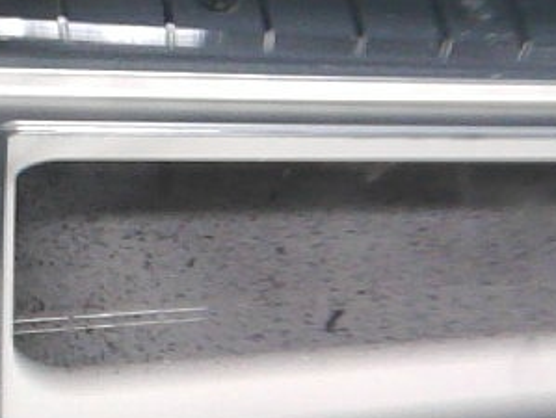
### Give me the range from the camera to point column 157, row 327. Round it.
roughly 27 centimeters

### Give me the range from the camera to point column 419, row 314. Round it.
roughly 29 centimeters

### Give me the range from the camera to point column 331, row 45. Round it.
roughly 31 centimeters

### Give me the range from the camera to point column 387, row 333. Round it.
roughly 29 centimeters

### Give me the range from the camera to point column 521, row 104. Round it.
roughly 30 centimeters

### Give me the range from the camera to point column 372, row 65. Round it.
roughly 30 centimeters

